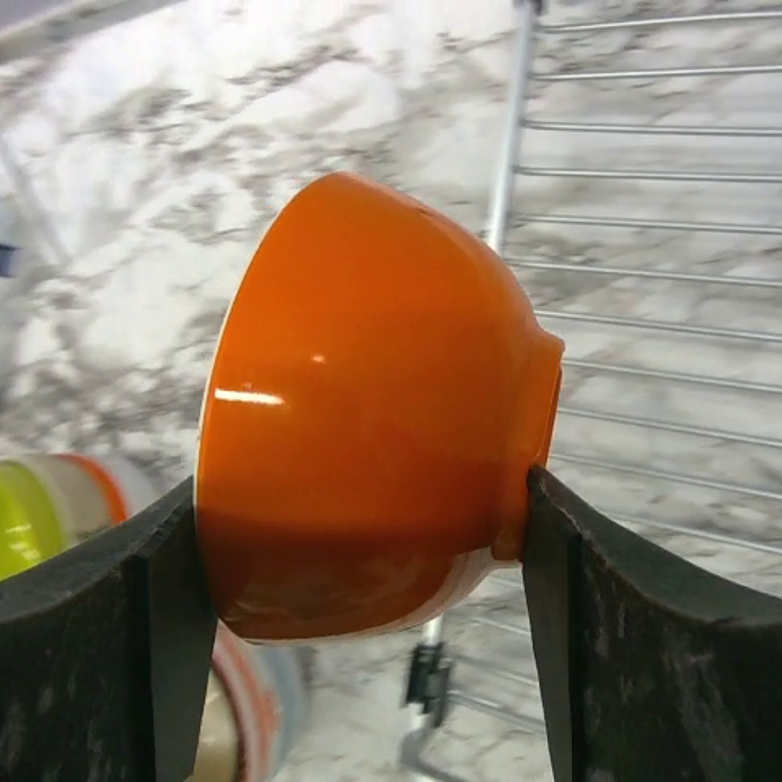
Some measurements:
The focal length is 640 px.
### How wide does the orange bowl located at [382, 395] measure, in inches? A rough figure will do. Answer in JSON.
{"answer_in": 3}

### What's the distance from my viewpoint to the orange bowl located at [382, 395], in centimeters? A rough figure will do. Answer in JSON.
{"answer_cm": 12}

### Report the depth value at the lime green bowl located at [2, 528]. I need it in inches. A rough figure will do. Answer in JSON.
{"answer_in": 17}

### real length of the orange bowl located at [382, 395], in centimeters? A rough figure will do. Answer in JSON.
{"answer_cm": 9}

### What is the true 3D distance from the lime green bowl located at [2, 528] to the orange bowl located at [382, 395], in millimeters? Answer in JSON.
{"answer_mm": 428}

